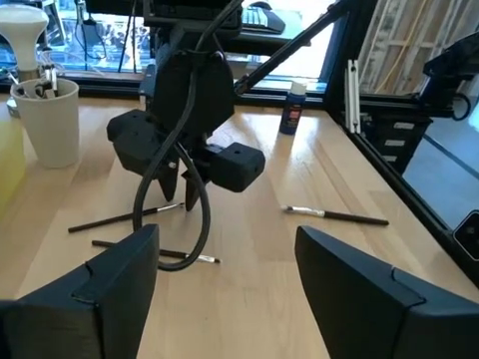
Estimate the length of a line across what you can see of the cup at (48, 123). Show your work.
True span ≈ 6.8 cm
Edges: (23, 124), (77, 123)
Span in the image = √((77 - 23)² + (124 - 123)²) = 54 px
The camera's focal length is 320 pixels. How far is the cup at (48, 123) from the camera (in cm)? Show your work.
Distance from the camera = focal length · true span / span in the image = 320 · 6.8 / 54 = 40.3 cm
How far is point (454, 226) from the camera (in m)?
0.413
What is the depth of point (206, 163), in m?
0.332
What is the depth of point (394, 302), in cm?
6.0
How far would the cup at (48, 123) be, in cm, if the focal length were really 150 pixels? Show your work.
Distance from the camera = focal length · true span / span in the image = 150 · 6.8 / 54 = 18.9 cm
